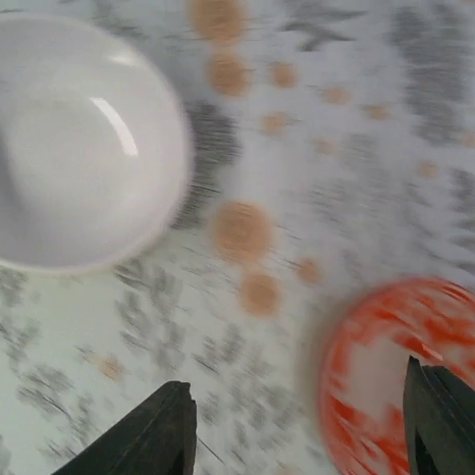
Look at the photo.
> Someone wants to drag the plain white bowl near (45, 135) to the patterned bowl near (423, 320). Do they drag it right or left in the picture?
right
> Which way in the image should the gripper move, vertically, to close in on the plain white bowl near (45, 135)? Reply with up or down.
up
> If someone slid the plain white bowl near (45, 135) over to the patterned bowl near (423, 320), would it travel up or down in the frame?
down
